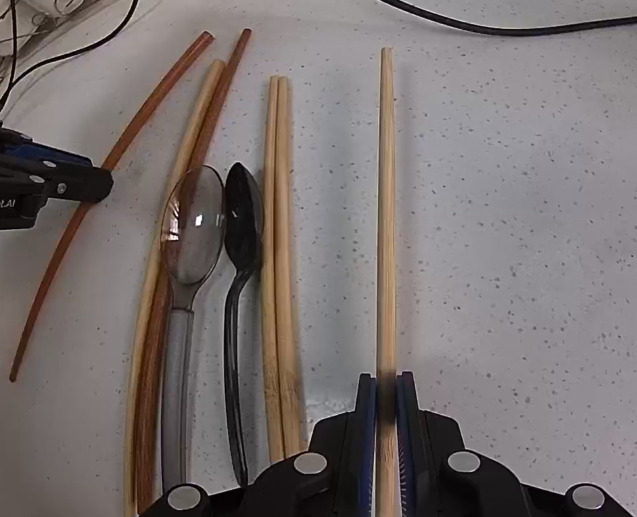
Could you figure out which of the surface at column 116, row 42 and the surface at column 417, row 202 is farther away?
The surface at column 116, row 42
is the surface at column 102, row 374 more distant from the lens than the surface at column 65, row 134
No
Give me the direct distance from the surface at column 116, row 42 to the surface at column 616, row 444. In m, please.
0.374 m
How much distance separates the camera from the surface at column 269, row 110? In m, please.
0.173 m
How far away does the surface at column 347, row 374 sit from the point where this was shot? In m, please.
0.142 m
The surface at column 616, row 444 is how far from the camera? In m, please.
0.104 m
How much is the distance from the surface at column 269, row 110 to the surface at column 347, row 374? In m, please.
0.117 m
